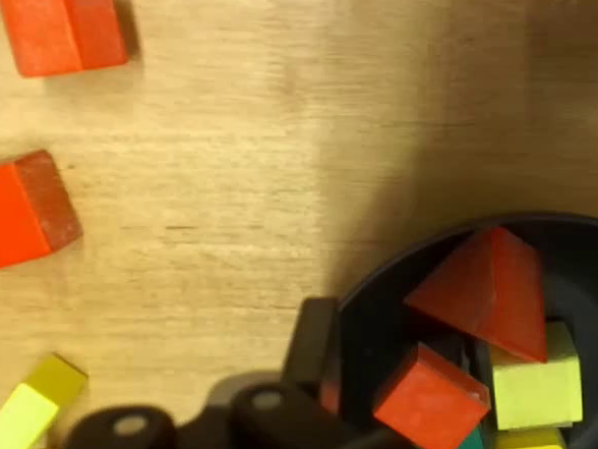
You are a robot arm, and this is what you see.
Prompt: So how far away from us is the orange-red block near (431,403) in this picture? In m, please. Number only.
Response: 0.257

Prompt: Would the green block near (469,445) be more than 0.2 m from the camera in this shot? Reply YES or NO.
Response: YES

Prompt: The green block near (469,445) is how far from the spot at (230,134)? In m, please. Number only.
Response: 0.153

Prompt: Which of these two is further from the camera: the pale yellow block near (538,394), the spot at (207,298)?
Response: spot at (207,298)

